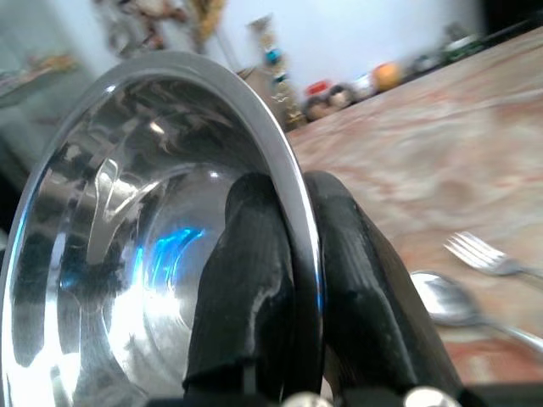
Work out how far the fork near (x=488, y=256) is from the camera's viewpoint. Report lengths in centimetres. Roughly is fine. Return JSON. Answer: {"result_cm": 30}
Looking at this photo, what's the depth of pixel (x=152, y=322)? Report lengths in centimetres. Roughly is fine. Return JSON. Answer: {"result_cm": 15}
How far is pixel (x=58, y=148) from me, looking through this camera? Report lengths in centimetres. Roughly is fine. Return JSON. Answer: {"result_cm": 14}
